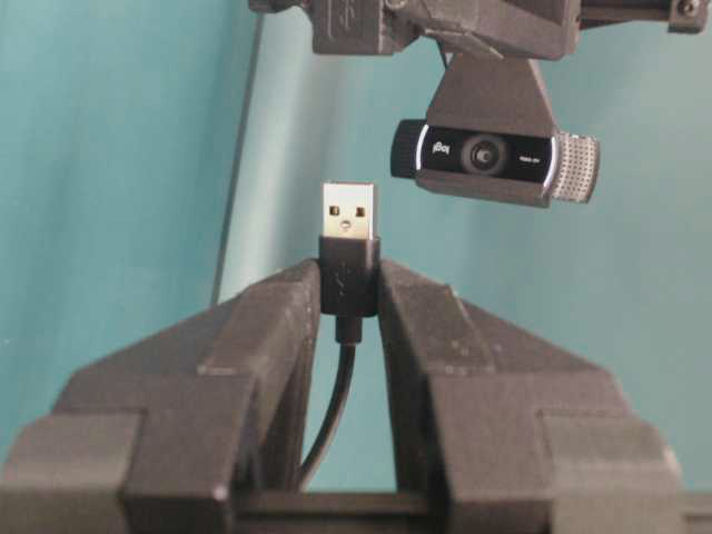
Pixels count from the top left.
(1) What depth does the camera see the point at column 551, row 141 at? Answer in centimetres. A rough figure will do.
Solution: 35 cm or so.
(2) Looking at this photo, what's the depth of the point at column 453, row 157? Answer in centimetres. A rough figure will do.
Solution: It's about 37 cm away.
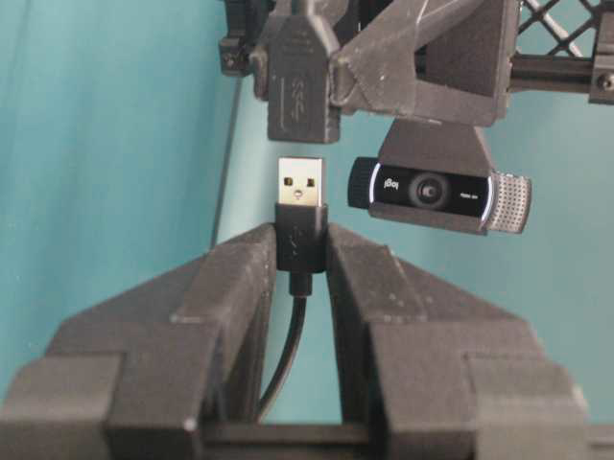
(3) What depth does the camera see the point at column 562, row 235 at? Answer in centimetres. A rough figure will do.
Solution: 64 cm or so.
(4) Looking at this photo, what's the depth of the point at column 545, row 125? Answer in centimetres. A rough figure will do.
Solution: It's about 64 cm away.
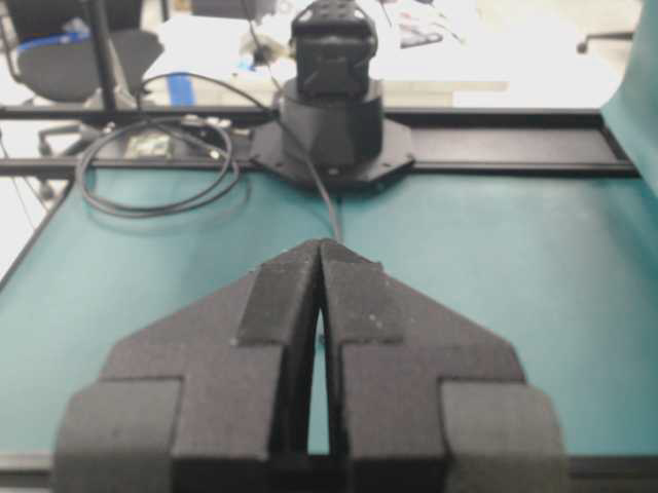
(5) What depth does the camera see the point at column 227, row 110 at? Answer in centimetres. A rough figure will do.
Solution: 88 cm or so.
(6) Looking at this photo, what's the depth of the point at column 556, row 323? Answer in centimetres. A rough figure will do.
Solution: It's about 58 cm away.
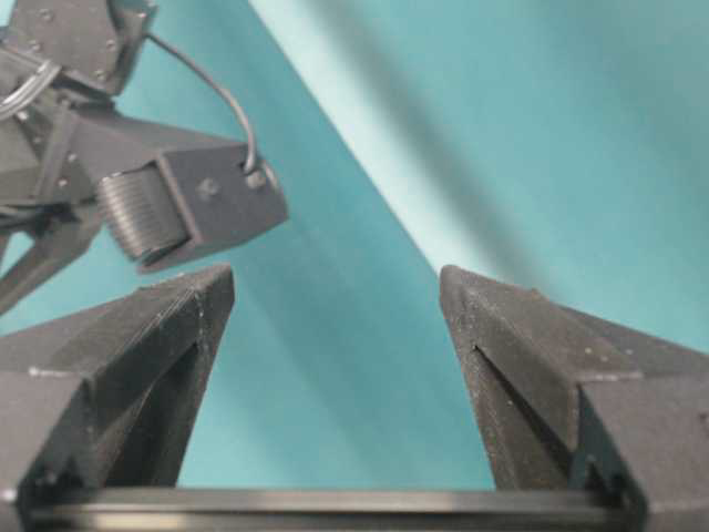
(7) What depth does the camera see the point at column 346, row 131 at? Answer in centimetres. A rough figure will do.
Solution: 57 cm or so.
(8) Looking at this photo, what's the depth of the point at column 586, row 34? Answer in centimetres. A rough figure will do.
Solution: It's about 46 cm away.
